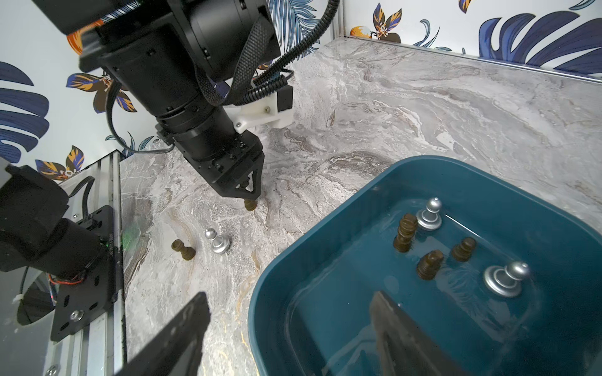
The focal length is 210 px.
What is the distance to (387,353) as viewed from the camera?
82 mm

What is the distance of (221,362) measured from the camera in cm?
20.5

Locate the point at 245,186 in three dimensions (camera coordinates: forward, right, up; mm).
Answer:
(240, -53, -3)

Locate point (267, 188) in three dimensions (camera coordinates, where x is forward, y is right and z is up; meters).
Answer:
(0.336, -0.038, -0.006)

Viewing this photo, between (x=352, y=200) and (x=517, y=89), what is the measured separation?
0.38 meters

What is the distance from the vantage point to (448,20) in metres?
0.47

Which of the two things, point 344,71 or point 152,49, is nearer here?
point 152,49

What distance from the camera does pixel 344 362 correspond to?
0.18m

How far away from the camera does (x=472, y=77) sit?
15.45 inches

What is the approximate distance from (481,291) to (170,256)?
0.36m

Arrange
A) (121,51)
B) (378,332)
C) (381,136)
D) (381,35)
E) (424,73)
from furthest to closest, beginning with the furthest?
1. (381,35)
2. (424,73)
3. (381,136)
4. (121,51)
5. (378,332)

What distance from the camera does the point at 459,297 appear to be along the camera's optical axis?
7.62 inches

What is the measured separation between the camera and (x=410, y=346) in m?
0.07

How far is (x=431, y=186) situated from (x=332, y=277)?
0.490 ft

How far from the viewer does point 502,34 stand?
0.41 metres

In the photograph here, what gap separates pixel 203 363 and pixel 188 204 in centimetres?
21.5

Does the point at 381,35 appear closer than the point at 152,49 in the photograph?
No

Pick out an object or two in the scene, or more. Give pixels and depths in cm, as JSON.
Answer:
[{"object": "table", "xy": [375, 107], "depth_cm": 40.6}, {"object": "silver pawn", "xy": [217, 243], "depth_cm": 27.6}]
